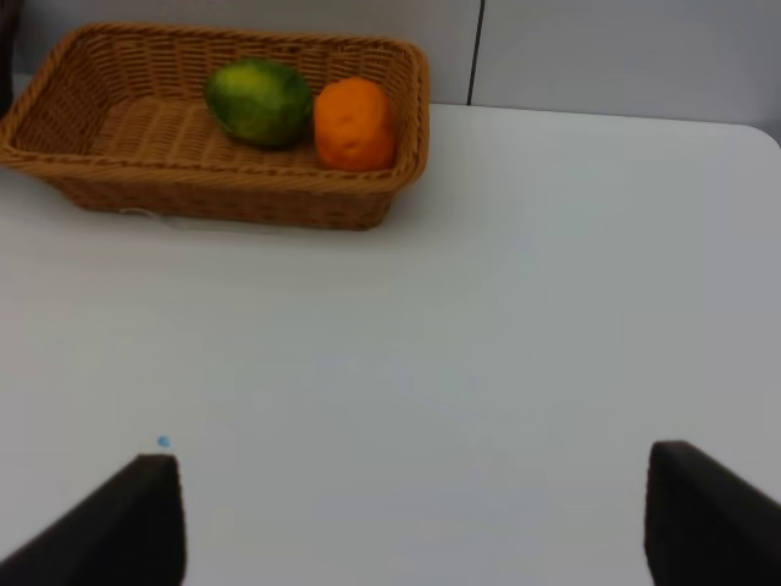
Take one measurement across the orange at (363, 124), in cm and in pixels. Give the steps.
Real size ≈ 5.9 cm
Endpoints: (314, 124), (394, 124)
Apparent size = 394 − 314 = 80 px
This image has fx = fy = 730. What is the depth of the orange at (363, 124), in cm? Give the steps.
Depth = focal length × real size / apparent size = 730 × 5.9 / 80 = 53.8 cm
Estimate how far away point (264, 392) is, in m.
0.45
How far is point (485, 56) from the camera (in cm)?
62.5
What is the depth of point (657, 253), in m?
0.55
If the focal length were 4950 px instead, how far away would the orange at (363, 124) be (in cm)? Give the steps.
Depth = focal length × real size / apparent size = 4950 × 5.9 / 80 = 365.1 cm
